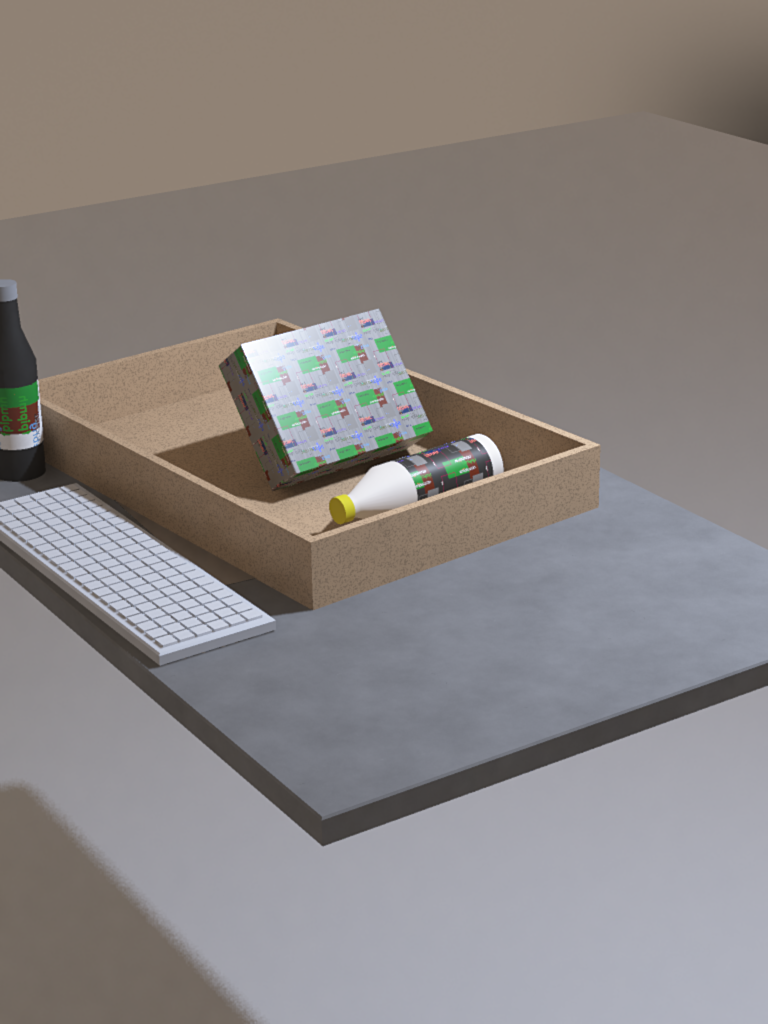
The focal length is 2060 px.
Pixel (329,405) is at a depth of 7.7 ft.
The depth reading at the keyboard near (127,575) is 6.9 ft.
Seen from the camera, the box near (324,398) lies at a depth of 7.7 ft.
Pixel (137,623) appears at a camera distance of 6.6 ft.
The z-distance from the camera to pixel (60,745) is 12.2 ft.
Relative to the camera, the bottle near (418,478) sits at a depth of 7.3 ft.
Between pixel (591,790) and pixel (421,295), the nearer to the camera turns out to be pixel (591,790).
